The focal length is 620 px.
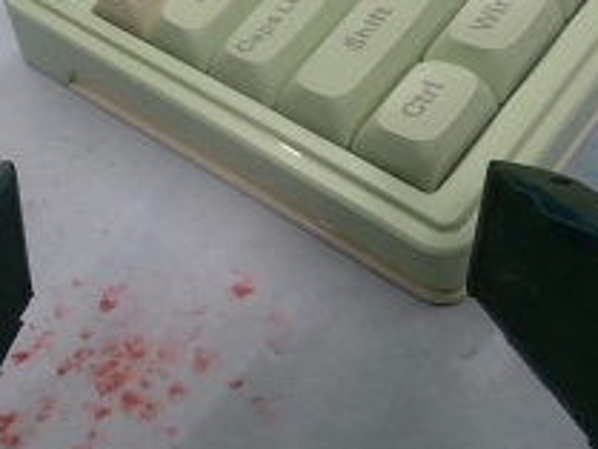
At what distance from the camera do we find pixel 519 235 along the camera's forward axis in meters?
0.093

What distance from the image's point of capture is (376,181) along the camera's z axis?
0.386 feet

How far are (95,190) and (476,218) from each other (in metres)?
0.095

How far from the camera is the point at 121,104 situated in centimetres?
16.3

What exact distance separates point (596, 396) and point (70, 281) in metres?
0.113

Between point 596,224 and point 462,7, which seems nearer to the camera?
point 596,224

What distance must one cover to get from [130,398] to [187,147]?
6.3 cm

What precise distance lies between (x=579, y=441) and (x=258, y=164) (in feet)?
0.256

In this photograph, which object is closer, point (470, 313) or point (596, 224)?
point (596, 224)

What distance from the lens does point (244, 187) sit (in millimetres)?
147

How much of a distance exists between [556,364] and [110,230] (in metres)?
0.105

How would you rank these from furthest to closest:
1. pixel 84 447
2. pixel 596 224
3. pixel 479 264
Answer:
pixel 84 447 > pixel 479 264 > pixel 596 224

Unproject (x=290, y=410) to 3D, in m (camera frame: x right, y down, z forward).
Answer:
(-0.002, 0.037, 0.122)

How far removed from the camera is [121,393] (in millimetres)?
130

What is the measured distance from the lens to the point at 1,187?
3.53 inches

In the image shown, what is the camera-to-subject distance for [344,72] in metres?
0.121

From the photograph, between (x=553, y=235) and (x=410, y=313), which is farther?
(x=410, y=313)

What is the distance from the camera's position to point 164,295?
13.9 cm

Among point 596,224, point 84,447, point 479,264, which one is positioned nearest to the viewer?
point 596,224

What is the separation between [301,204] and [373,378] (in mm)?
39

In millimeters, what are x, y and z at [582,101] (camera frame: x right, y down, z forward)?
(52, -23, 123)

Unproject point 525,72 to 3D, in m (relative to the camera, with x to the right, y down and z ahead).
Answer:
(0.042, -0.029, 0.125)

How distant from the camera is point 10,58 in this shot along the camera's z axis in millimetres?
191
